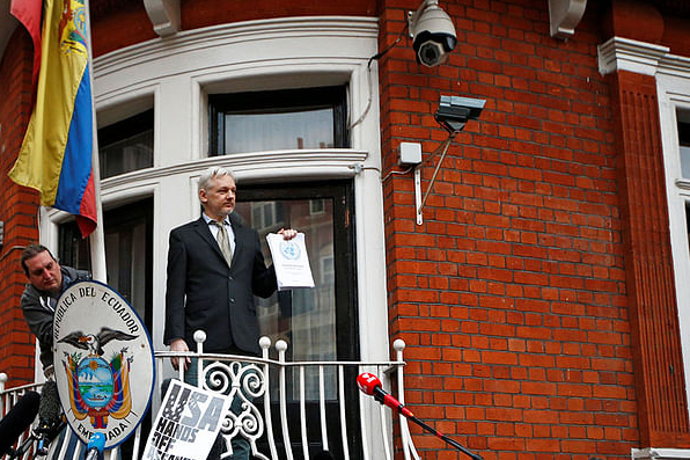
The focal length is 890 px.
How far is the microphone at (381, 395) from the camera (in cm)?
475.4
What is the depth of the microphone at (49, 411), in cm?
560.5
